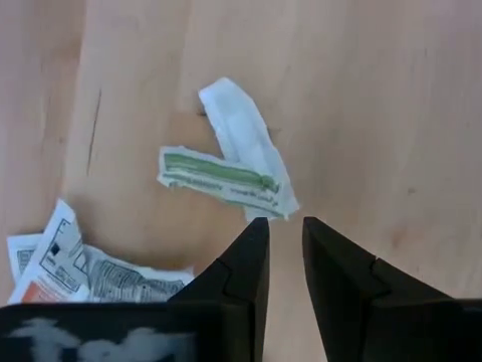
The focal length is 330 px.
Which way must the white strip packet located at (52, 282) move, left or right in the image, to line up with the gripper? right
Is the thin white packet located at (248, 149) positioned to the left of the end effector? yes
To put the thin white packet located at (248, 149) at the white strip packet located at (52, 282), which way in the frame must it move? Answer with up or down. down
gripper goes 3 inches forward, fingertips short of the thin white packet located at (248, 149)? no
